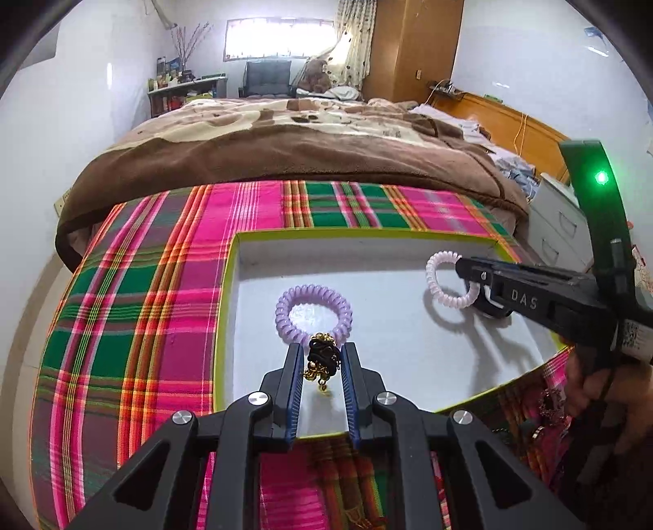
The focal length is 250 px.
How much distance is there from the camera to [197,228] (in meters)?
0.240

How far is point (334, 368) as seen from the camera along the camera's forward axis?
0.119 meters

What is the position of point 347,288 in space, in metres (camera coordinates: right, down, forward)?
(0.019, 0.003, 0.202)

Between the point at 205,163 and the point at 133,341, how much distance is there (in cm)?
52.9

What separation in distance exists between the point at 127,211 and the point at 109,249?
0.086 metres

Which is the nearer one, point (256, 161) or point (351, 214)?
point (351, 214)

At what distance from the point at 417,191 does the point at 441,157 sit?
1.773 feet

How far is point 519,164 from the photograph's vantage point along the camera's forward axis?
2.905 ft

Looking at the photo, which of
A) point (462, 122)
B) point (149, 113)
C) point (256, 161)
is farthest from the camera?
point (149, 113)

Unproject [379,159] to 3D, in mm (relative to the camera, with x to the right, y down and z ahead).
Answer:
(155, -350, 624)

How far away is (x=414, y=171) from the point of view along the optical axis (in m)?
0.626

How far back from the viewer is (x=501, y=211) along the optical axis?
721 millimetres

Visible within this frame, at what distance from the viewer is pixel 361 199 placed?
310 millimetres

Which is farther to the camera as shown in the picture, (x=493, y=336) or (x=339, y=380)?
(x=493, y=336)

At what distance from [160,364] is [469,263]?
247mm

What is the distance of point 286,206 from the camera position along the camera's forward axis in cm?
28.0

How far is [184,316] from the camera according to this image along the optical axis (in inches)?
6.63

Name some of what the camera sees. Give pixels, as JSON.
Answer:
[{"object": "black-and-gold chain bracelet", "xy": [323, 356]}]
